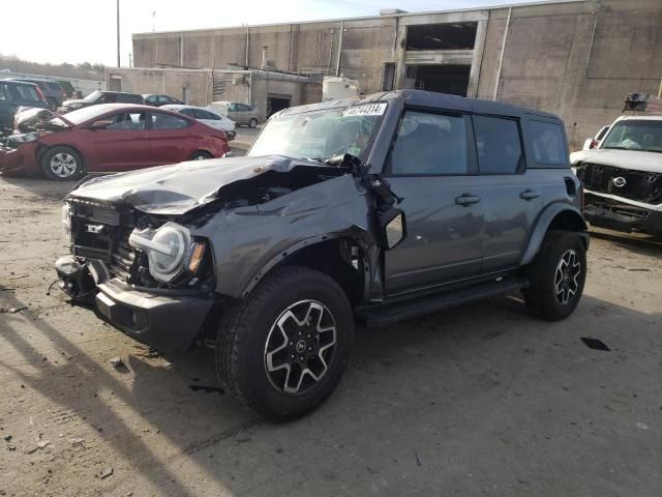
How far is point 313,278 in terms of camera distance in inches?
110

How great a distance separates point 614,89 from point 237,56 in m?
35.3

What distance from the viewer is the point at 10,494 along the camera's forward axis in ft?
7.07

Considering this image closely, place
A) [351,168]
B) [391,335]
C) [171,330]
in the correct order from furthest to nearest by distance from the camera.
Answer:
[391,335], [351,168], [171,330]

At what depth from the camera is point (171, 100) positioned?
26406mm

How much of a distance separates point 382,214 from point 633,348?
9.22 feet

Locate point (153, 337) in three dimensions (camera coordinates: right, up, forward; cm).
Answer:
(-88, -44, 246)

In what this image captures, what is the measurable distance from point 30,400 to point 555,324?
4.29m

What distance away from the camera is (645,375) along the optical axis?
3.77 m

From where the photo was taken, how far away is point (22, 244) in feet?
18.5

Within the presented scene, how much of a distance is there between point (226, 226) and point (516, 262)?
286cm

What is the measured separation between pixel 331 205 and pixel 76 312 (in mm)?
2500

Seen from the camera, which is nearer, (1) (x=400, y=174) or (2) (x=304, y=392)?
(2) (x=304, y=392)

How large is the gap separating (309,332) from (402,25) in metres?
38.2

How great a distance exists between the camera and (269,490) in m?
2.30

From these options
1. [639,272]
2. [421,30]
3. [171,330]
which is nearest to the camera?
[171,330]

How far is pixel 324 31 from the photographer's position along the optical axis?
1655 inches

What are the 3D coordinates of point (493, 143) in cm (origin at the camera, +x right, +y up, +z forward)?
(136, 88, 412)

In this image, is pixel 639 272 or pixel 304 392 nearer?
pixel 304 392

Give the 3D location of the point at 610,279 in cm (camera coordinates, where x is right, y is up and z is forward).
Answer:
(364, -40, 644)

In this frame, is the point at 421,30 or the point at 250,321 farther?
the point at 421,30

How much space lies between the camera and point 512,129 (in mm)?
4336

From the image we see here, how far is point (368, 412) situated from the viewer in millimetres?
2992
